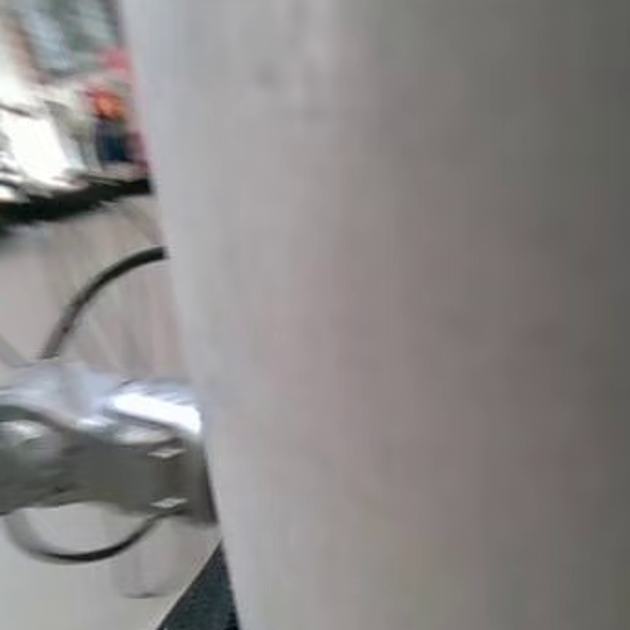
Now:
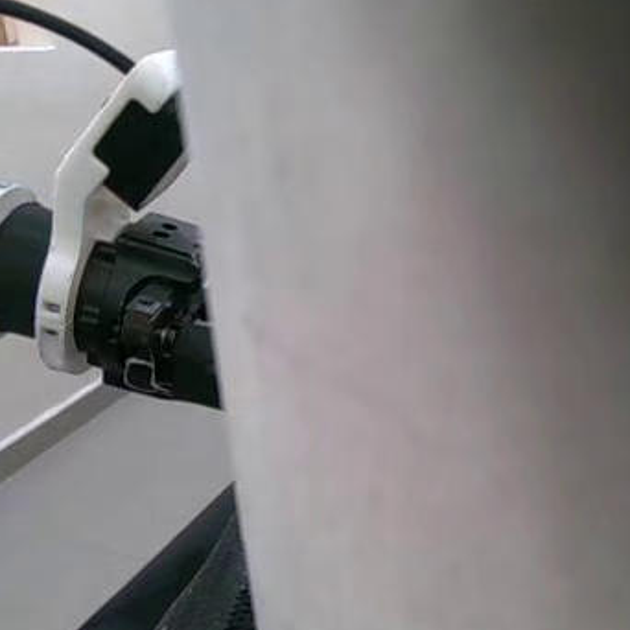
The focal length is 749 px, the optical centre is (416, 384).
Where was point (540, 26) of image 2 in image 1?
out of view
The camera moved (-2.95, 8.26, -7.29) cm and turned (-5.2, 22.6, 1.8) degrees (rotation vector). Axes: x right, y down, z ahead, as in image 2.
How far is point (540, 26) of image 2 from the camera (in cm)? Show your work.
In image 1: out of view, so can't triangulate
Depth by eye ≈ 4.9 cm
